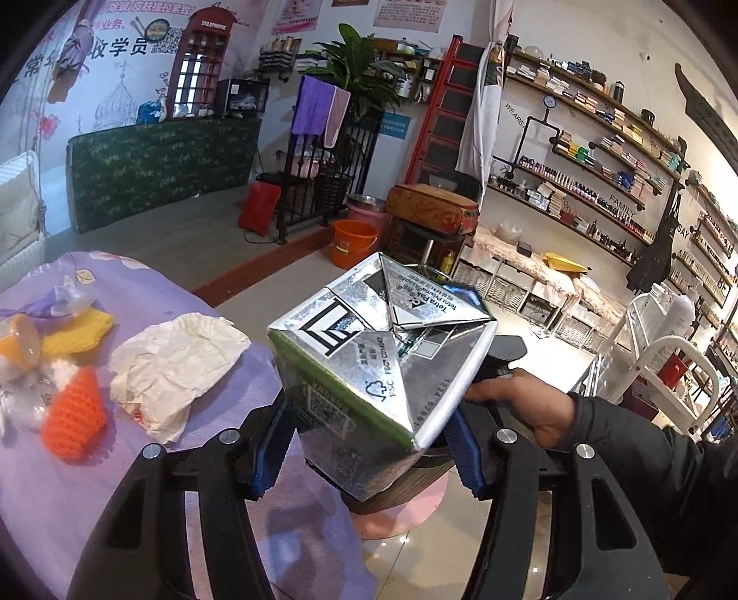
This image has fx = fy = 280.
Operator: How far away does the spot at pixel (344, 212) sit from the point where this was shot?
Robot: 84 in
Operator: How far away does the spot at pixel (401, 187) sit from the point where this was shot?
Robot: 63 in
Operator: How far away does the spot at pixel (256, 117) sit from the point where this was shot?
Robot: 90 in
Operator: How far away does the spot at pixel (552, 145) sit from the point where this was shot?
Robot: 59 in
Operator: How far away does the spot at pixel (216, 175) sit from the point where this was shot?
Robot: 86 in
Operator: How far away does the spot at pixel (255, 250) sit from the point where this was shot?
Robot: 59 in
